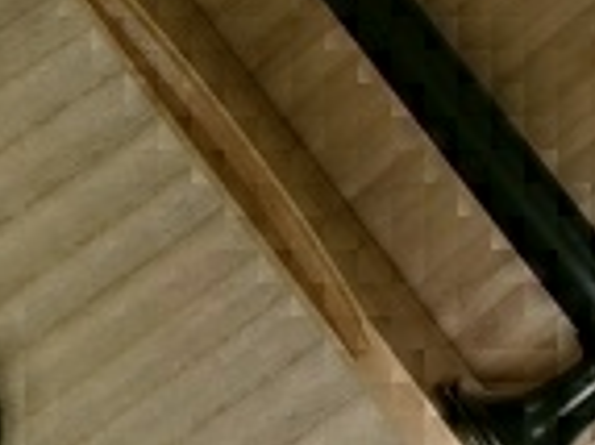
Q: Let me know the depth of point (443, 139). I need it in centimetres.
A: Approx. 36.5 centimetres.
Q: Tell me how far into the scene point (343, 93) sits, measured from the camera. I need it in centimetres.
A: Approx. 44.2 centimetres.
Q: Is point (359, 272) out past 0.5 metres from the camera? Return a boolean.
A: False
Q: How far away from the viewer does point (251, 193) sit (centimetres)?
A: Approx. 36.0 centimetres.
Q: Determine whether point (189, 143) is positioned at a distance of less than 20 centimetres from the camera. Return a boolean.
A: False
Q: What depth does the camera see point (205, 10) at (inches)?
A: Approx. 17.8 inches.
